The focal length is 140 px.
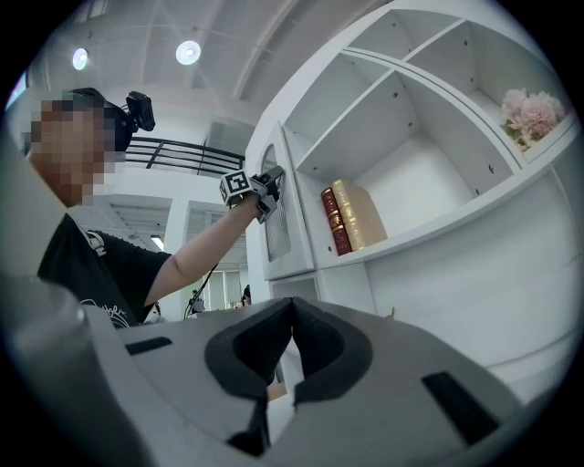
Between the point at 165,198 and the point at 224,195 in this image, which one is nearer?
the point at 224,195

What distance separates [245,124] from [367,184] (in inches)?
145.97

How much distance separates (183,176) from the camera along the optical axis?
1.559 meters

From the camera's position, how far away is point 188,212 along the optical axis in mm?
1505

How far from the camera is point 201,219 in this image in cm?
224.1

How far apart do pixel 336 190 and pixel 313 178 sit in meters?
0.110

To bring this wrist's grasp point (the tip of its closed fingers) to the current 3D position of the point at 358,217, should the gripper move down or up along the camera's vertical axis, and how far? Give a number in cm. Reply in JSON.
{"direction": "up", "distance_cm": 8.9}

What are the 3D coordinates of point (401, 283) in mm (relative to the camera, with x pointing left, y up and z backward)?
(-328, -155, -331)

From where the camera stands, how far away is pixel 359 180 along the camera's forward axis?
0.481 meters

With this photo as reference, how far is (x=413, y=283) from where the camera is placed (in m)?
0.303

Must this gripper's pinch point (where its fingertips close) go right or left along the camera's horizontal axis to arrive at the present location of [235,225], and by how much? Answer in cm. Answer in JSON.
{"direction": "left", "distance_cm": 13.3}

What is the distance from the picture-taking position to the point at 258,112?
3027 millimetres

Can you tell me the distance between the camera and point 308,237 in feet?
1.124

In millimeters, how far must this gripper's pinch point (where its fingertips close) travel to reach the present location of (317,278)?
227

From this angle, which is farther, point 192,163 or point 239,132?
point 239,132

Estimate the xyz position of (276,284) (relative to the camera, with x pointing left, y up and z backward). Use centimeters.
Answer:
(5.2, -19.1, -47.8)

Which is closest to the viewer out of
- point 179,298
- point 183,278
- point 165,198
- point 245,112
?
point 183,278

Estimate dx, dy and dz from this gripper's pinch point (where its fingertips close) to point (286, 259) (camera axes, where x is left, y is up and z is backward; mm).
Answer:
(6, -29, -288)

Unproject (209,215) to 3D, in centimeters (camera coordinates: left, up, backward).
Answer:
(138.5, 26.3, -213.0)

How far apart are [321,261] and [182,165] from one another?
2687 mm

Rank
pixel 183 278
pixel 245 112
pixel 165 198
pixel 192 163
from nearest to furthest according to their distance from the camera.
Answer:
pixel 183 278
pixel 165 198
pixel 192 163
pixel 245 112

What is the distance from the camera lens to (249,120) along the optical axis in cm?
285.9

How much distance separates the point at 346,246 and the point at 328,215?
0.111m

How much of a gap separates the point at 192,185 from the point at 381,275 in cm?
216.9

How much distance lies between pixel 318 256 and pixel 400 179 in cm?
36.1

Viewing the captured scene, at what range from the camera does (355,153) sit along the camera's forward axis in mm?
383

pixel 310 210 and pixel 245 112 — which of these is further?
pixel 245 112
